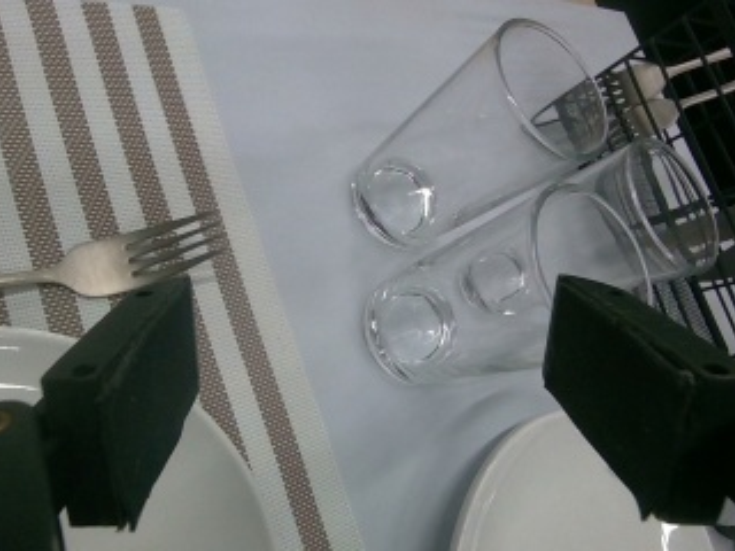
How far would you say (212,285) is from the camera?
0.214m

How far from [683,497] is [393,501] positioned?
176mm

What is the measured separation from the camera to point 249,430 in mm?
204

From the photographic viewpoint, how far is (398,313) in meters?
0.227

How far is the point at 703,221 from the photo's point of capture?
24.0 cm

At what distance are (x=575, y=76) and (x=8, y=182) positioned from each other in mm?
237

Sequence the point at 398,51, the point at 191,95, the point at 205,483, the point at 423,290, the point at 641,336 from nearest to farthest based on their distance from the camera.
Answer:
the point at 641,336 → the point at 205,483 → the point at 423,290 → the point at 191,95 → the point at 398,51

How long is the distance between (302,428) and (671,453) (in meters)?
0.167

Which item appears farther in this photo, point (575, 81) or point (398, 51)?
point (398, 51)

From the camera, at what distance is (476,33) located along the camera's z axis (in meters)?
0.383

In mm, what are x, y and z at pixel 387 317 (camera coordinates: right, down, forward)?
(9, 20, 236)

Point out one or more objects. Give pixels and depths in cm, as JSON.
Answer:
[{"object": "fork", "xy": [67, 269], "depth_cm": 18.2}]

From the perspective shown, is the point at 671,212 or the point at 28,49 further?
the point at 671,212

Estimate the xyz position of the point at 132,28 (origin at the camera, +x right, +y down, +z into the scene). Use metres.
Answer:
(-0.113, -0.118, 0.228)

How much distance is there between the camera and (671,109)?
317mm

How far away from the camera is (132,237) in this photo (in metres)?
0.198

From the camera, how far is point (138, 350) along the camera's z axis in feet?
0.233

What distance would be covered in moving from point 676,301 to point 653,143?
0.701 feet
